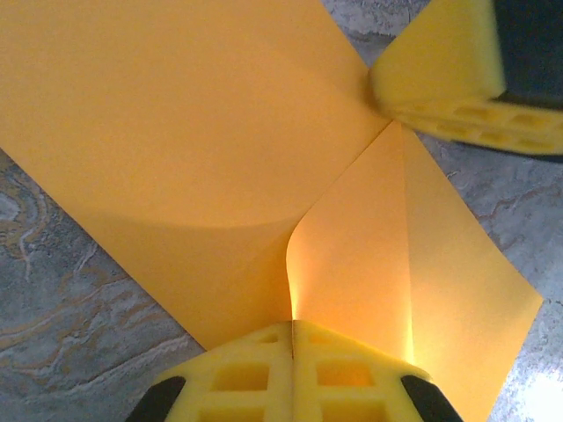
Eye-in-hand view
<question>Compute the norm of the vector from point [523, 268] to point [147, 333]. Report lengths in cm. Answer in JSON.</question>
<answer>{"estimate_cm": 14.5}</answer>
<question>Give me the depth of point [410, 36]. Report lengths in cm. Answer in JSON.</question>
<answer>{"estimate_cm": 9.7}</answer>
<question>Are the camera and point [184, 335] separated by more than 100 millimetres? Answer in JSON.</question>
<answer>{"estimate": false}</answer>
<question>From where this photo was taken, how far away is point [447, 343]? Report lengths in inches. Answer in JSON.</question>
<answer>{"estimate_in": 4.7}</answer>
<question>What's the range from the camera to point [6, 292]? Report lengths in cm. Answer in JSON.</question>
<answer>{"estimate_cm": 7.1}</answer>
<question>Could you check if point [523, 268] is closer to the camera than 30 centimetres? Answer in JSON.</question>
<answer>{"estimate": true}</answer>
